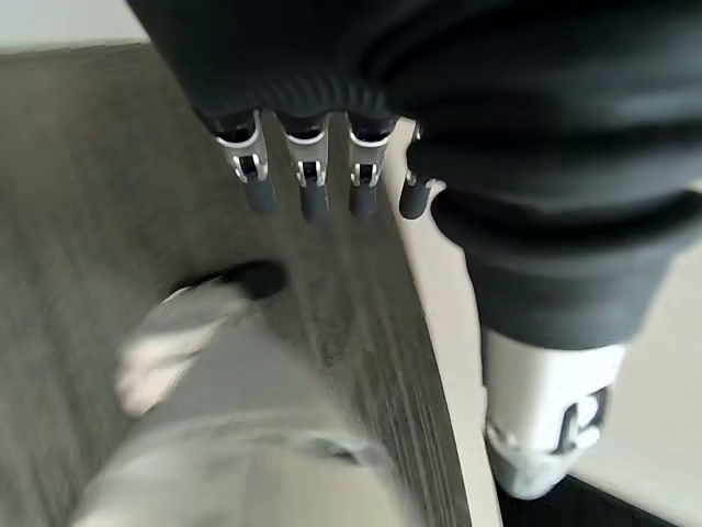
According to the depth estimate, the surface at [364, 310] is 724 millimeters from the camera.
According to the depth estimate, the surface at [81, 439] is 538 millimeters from the camera.
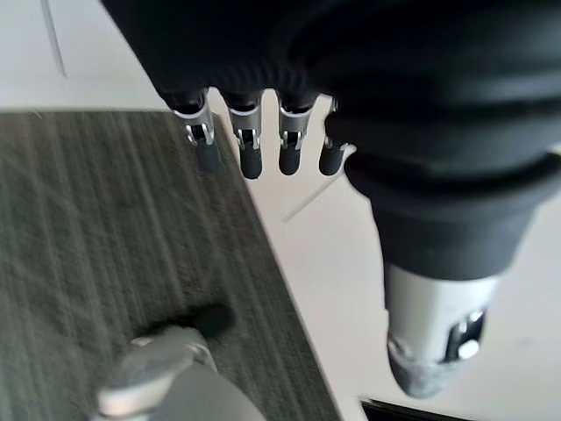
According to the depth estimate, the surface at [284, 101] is 126 millimeters from the camera.
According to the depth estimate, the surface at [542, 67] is 35 millimeters from the camera.
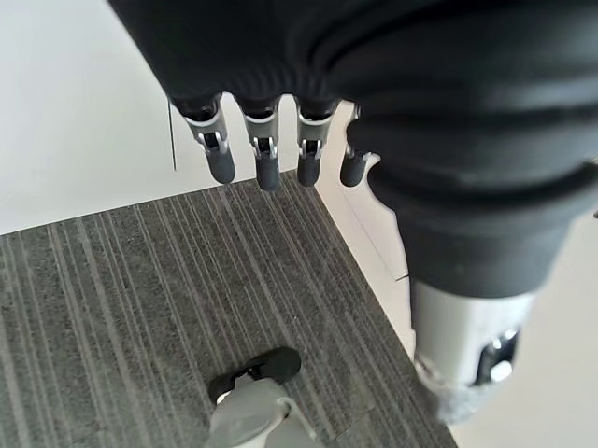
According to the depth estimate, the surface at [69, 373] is 528 millimeters from the camera.
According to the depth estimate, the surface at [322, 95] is 74 millimeters from the camera.
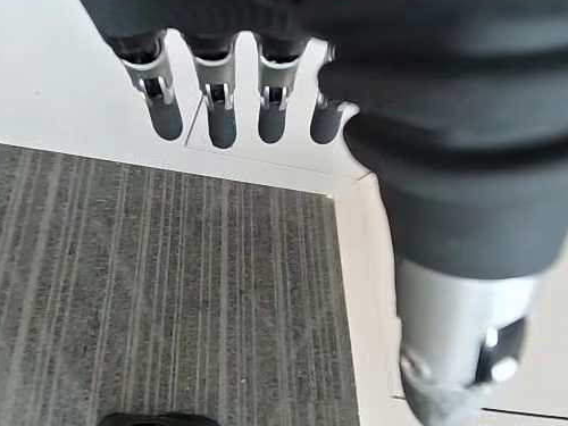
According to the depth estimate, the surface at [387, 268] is 673 millimeters from the camera.
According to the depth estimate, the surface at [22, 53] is 439 millimeters from the camera.
